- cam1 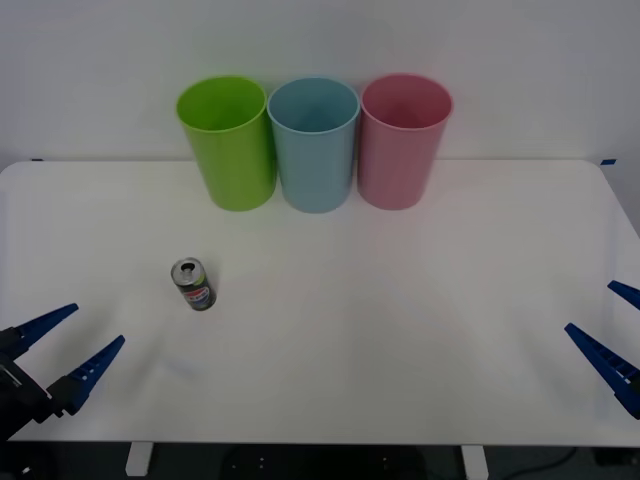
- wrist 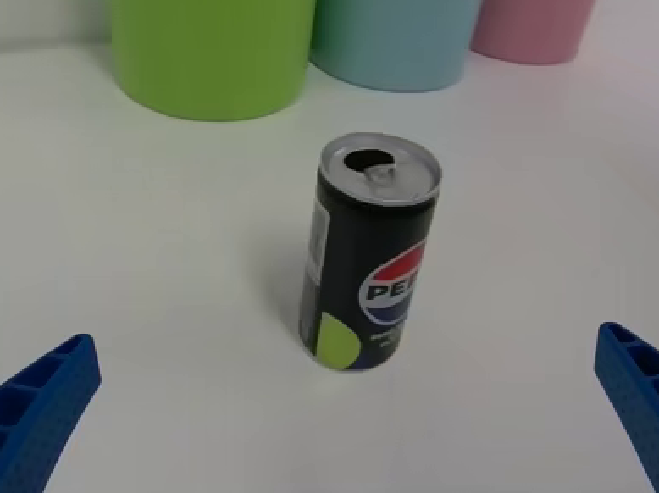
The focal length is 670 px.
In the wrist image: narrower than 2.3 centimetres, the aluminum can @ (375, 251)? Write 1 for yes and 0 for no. 0
